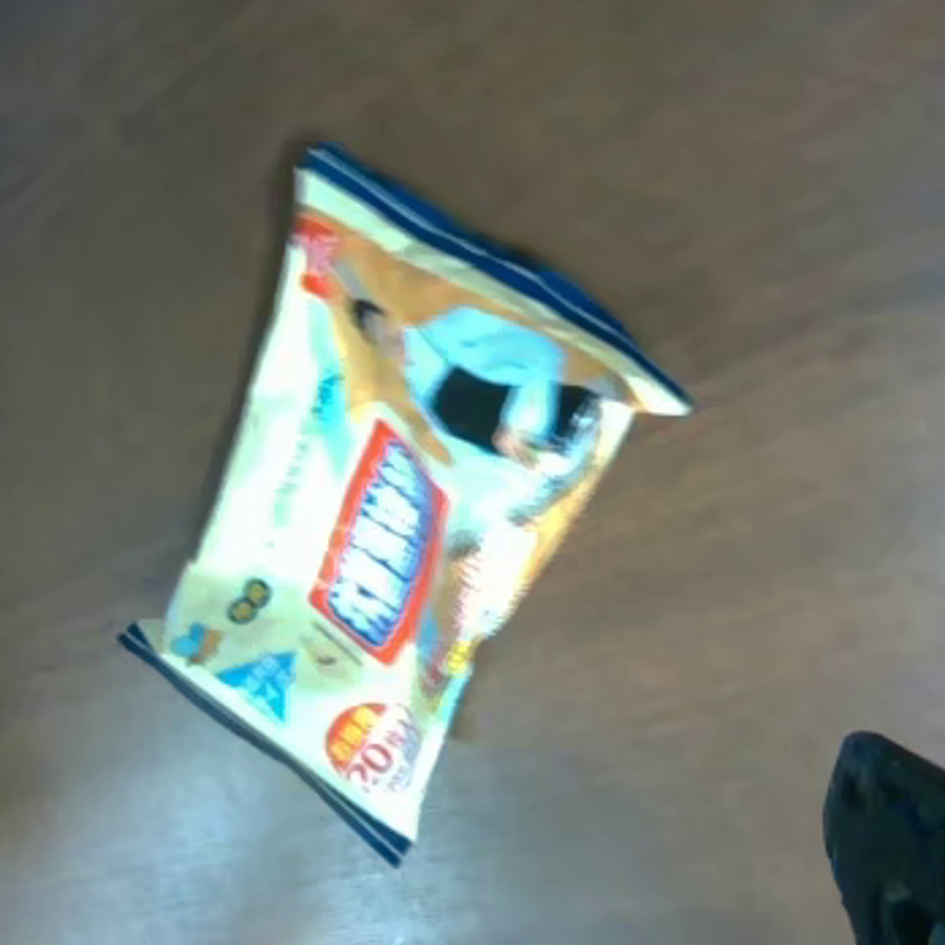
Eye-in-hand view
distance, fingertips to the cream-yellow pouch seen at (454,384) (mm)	187
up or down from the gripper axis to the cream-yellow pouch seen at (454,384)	down
